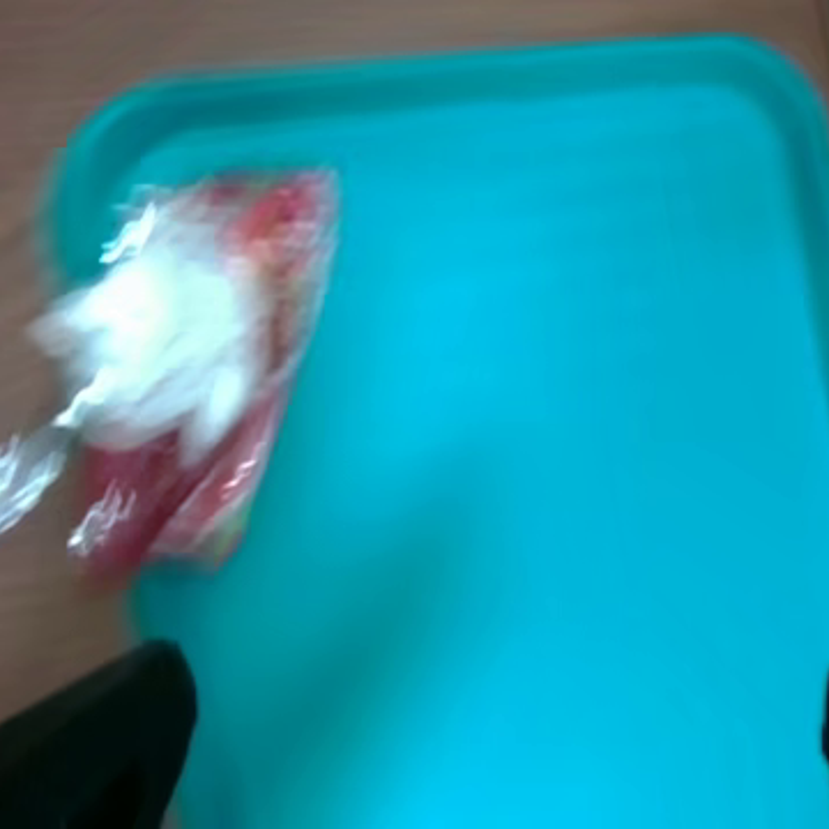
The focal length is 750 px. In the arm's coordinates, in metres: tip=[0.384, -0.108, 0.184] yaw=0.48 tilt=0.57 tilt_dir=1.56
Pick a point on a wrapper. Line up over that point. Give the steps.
Wrapper: pixel (178, 341)
Spot straight below the gripper: (359, 523)
Error right in the picture ≈ -0.060 m
Error up in the picture ≈ 0.060 m
Picture right, in the arm's axes = (cos(yaw), sin(yaw)) = (cos(0.48), sin(0.48)) = (0.887, 0.462)
Picture up, in the arm's axes = (-sin(yaw), cos(yaw)) = (-0.462, 0.887)
Move = error right * picture right + error up * picture up = -0.060 * (0.887, 0.462) + 0.060 * (-0.462, 0.887) = (-0.081, 0.025) m
New position = tip + move = (0.384, -0.108) + (-0.081, 0.025) = (0.303, -0.083) m
Distance to move = sqrt((-0.081)^2 + 0.025^2) = 0.085 m
Already lined up (within 0.02 m)? 0.085 >= 0.02, so no
